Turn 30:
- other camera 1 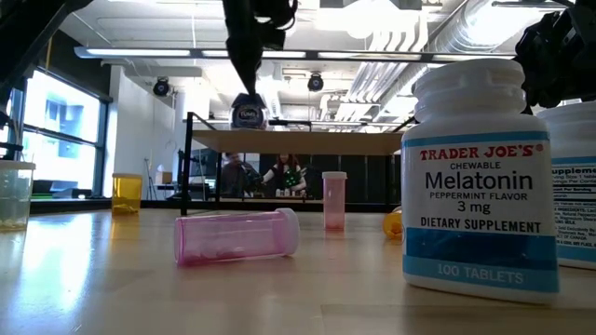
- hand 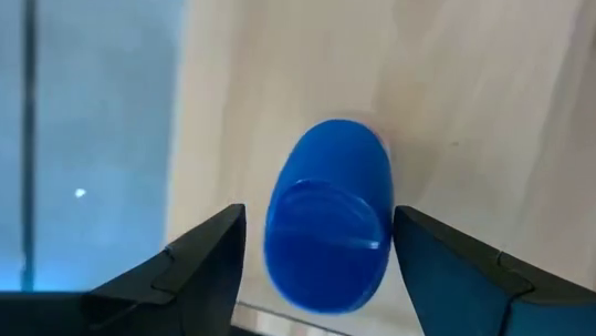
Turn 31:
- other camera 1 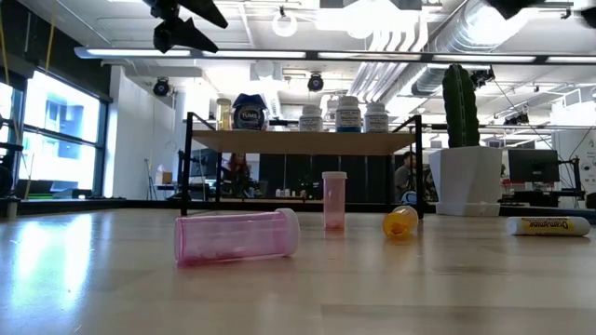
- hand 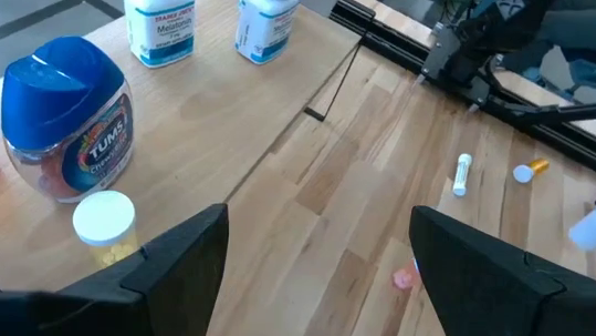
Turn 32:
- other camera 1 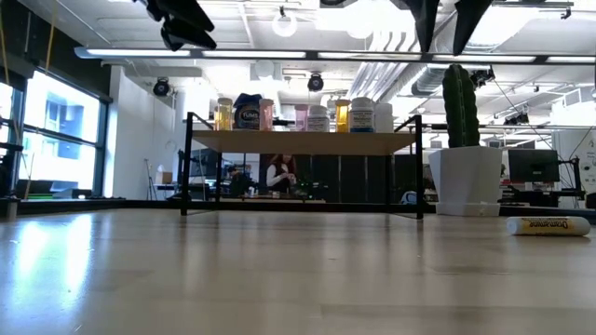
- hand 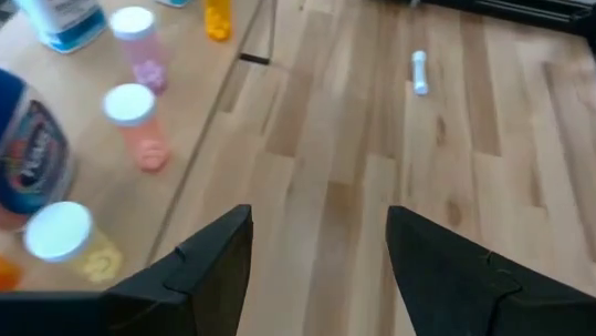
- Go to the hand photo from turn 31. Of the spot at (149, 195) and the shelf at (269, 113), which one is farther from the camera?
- The shelf at (269, 113) is more distant.
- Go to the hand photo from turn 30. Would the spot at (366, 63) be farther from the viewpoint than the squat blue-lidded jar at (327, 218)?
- yes
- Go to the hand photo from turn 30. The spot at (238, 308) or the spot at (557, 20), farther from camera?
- That's the spot at (238, 308).
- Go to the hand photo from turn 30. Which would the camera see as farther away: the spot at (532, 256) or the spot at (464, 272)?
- The spot at (532, 256), I'd say.
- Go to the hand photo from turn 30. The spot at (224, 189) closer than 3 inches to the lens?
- no
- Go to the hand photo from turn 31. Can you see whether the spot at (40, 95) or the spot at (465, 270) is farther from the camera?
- The spot at (40, 95) lies farther out.
